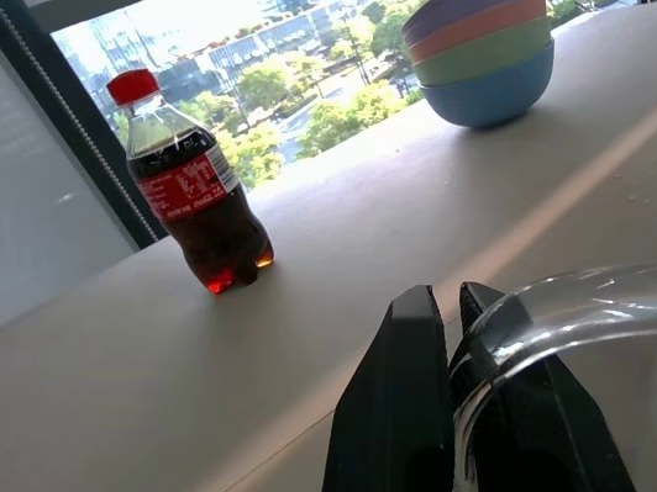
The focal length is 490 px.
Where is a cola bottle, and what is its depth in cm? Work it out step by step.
Position in the image: (182, 173)
Endpoints: (123, 74), (248, 282)
Apparent size = √((248 - 123)² + (282 - 74)²) = 243 px
True size ≈ 14.9 cm
Depth = focal length · true size / apparent size = 490 · 14.9 / 243 = 30.0 cm
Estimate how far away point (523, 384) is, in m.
0.067
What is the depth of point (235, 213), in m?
0.317
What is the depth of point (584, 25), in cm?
66.5
